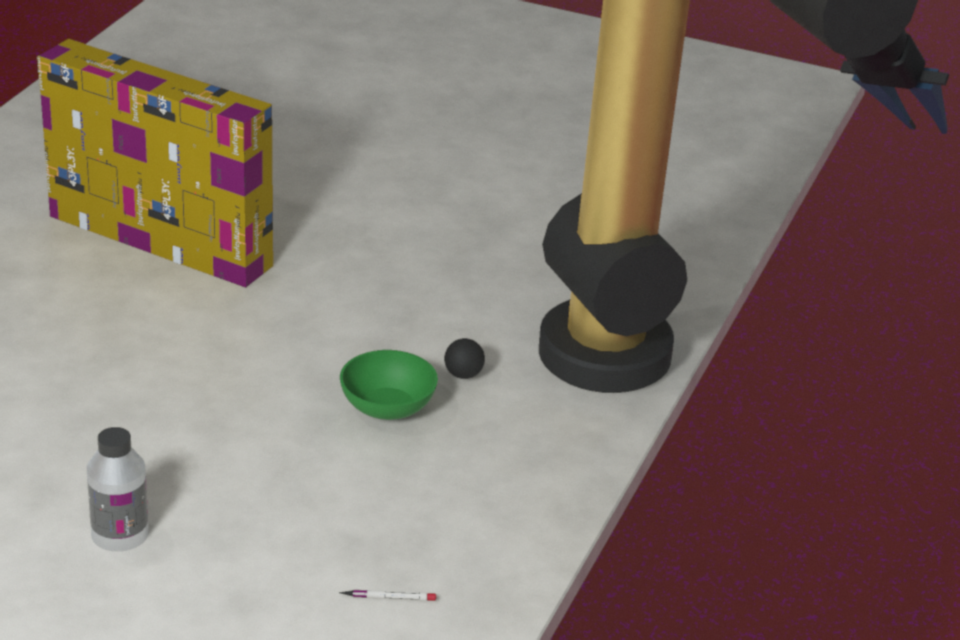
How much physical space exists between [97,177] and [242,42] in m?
0.528

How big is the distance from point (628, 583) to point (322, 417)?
3.836ft

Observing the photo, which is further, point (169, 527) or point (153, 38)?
point (153, 38)

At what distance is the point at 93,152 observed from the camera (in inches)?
91.11

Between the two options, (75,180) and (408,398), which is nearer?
(408,398)

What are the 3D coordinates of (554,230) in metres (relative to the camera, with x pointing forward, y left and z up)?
(2.155, -0.077, 0.093)

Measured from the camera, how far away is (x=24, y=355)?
216.8cm

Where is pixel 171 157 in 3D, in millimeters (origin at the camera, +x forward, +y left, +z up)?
(2257, 335, 176)

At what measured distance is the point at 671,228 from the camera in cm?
244.8

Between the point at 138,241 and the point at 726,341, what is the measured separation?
161.7cm

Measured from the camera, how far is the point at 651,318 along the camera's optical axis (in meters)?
2.136

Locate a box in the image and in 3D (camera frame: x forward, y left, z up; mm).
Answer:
(158, 161), at (2270, 351, 173)

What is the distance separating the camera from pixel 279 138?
101.70 inches

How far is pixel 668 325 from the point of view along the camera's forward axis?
2211 mm

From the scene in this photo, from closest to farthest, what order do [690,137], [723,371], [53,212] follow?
1. [53,212]
2. [690,137]
3. [723,371]

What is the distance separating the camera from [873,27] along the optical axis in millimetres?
1984

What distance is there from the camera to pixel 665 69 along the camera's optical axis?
1995 millimetres

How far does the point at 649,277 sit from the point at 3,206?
2.605ft

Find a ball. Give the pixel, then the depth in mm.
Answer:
(464, 358), 2144 mm
